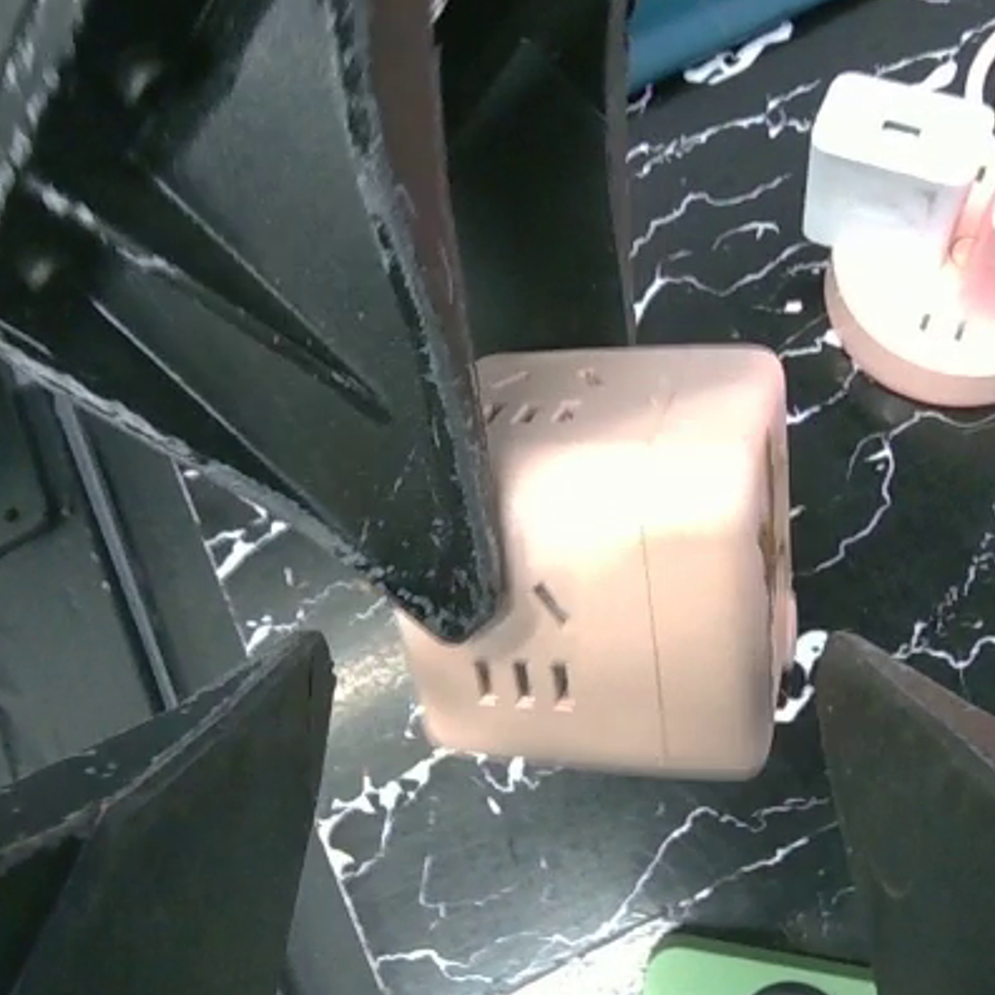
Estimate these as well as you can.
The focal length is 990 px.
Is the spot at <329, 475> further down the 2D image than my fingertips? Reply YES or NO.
NO

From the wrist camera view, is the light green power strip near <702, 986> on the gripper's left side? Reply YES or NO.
NO

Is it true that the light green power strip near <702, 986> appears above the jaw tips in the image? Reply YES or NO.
NO

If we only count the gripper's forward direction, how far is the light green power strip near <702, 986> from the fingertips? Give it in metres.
0.006 metres

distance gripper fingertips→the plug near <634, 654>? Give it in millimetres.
12 millimetres

